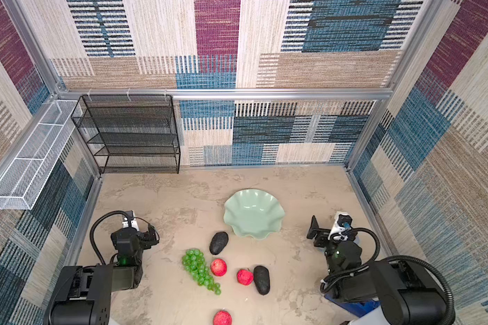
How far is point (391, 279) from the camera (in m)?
0.494
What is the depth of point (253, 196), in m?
1.065
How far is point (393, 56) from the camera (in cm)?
89.2
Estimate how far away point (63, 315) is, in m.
0.447
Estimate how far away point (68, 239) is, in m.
1.031
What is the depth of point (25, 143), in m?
0.761
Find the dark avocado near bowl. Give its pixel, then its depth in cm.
(219, 241), 93.3 cm
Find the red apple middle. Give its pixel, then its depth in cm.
(218, 267), 87.7 cm
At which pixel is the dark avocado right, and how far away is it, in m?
(261, 279), 0.858 m
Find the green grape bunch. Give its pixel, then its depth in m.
(193, 260), 0.888 m
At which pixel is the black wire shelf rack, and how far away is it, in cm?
(127, 134), 112.8 cm
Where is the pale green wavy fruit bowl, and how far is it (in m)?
(252, 214), 1.037 m
